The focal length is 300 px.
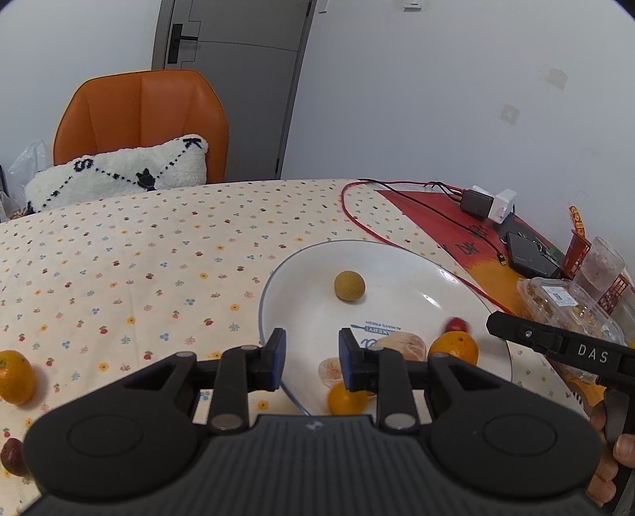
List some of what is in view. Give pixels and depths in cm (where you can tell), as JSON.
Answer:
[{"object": "glass", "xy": [603, 262]}, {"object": "dark red fruit", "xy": [12, 457]}, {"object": "white plate", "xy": [401, 274], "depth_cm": 28.3}, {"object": "orange chair", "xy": [139, 115], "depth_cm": 61.6}, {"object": "yellow-green round fruit", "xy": [349, 286], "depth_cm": 25.2}, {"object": "small red fruit", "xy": [457, 324]}]

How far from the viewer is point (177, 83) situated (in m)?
0.624

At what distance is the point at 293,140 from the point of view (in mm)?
1761

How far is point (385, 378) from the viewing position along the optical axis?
82 mm

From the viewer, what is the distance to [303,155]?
167.9 centimetres

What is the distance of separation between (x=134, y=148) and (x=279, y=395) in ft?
2.229

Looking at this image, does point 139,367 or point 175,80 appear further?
point 175,80

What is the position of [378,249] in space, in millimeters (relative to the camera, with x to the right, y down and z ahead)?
(63, -15, 285)

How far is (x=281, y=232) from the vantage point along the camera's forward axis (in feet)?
1.123

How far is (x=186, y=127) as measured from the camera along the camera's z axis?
0.676 meters

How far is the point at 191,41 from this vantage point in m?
1.140

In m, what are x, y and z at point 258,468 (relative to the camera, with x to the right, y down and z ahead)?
(-0.010, 0.038, 0.045)

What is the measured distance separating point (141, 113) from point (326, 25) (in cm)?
123.7

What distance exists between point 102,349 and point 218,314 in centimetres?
10.0

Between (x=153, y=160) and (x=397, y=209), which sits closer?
(x=397, y=209)

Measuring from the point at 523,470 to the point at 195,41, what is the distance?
180.5cm

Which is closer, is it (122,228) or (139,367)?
(139,367)

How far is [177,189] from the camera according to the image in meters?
0.384
